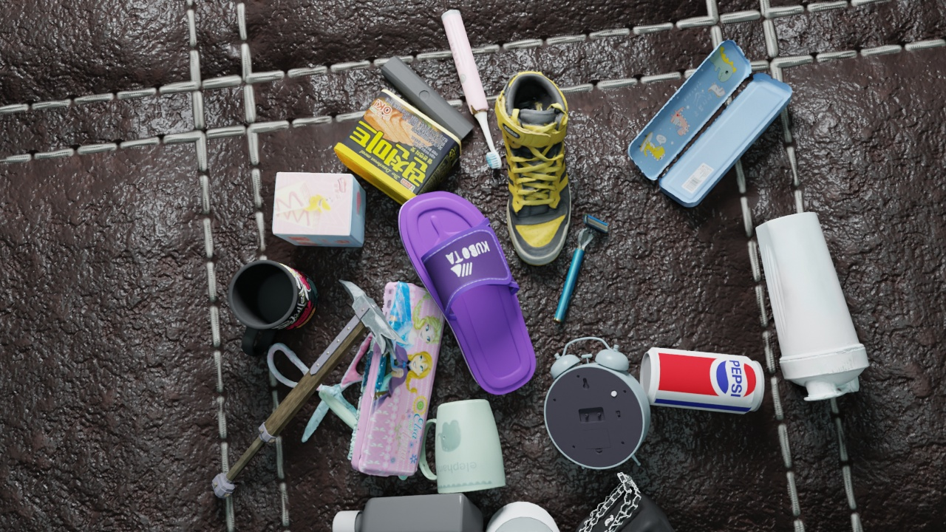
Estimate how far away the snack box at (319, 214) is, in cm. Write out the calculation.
Opposite edges: (273, 209), (365, 209)
True size parallel to the image plane ≈ 11.6 cm
Size in pixels = 365 − 273 = 92 px
Focal length ≈ 680 px
Distance from the camera = focal length × true size / size in pixels = 680 × 11.6 / 92 = 85.7 cm
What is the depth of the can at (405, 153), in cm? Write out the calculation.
Opposite edges: (358, 120), (442, 179)
True size parallel to the image plane ≈ 13.1 cm
Size in pixels = √((442 − 358)² + (179 − 120)²) = 103 px
Distance from the camera = focal length × true size / size in pixels = 680 × 13.1 / 103 = 86.5 cm
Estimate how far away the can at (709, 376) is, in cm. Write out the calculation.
Opposite edges: (639, 374), (764, 386)
True size parallel to the image plane ≈ 15.3 cm
Size in pixels = √((764 − 639)² + (386 − 374)²) = 126 px
Distance from the camera = focal length × true size / size in pixels = 680 × 15.3 / 126 = 82.6 cm
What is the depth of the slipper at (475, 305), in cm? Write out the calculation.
Opposite edges: (425, 192), (521, 386)
True size parallel to the image plane ≈ 25.7 cm
Size in pixels = √((521 − 425)² + (386 − 192)²) = 216 px
Distance from the camera = focal length × true size / size in pixels = 680 × 25.7 / 216 = 80.9 cm
